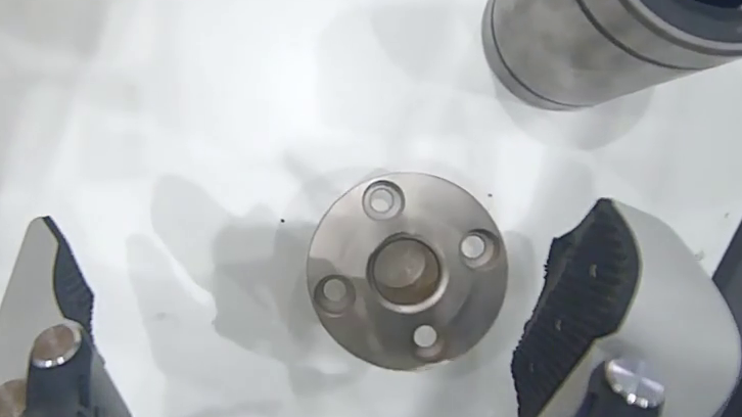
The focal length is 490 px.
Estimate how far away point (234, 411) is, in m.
0.164
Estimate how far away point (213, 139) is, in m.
0.163
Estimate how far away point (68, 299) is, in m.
0.097
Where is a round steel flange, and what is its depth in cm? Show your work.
Location: (405, 257)
Edge pixels: (307, 271), (506, 271)
Apparent size = 506 - 307 = 199 px
True size ≈ 5.6 cm
Distance = focal length · true size / apparent size = 490 · 5.6 / 199 = 13.8 cm
